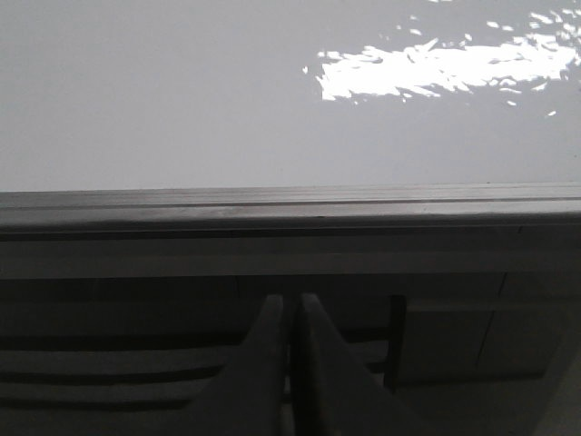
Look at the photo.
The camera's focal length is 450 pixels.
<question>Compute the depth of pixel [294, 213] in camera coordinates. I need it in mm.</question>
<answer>237 mm</answer>
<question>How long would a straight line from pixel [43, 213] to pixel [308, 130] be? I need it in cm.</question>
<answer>15.0 cm</answer>
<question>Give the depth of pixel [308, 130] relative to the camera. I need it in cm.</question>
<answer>25.3 cm</answer>
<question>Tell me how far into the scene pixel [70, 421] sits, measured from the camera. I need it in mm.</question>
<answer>428 mm</answer>
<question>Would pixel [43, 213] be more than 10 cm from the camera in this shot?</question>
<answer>Yes</answer>
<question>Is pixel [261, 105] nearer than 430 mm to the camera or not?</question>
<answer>Yes</answer>
